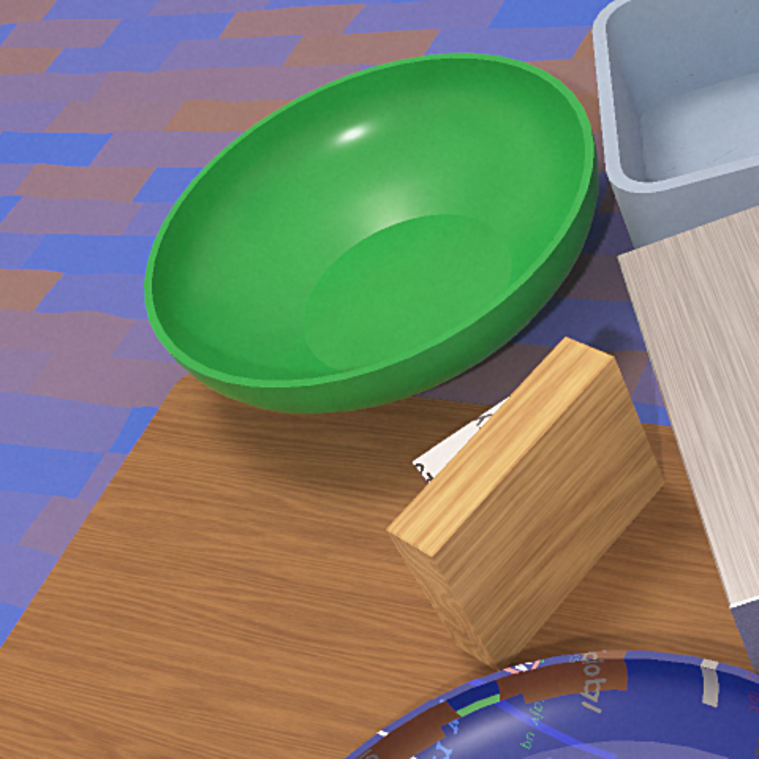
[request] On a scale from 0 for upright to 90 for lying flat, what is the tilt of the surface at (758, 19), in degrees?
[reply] 0
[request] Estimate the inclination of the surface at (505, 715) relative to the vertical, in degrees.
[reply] 46
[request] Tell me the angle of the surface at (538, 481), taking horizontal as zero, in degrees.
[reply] 90
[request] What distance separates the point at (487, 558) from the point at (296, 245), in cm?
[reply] 31
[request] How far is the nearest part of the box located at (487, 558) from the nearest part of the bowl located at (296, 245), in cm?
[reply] 6
